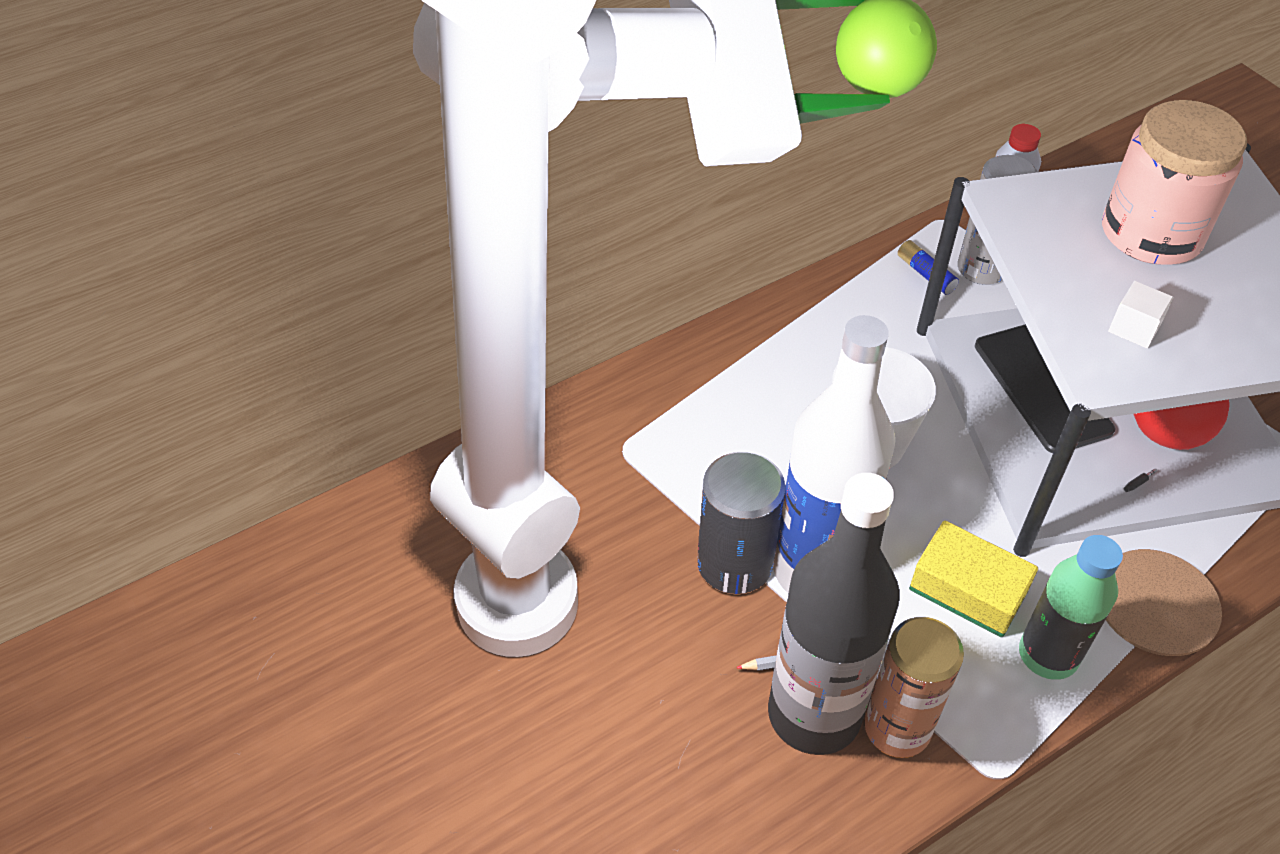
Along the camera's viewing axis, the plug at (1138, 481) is 115.8 centimetres out.
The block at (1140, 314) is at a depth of 100.7 centimetres.
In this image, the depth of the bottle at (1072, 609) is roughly 98.0 centimetres.
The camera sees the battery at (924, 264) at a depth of 133.4 centimetres.
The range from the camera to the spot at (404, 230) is 248.7 centimetres.
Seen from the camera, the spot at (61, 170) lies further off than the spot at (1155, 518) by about 144.6 centimetres.
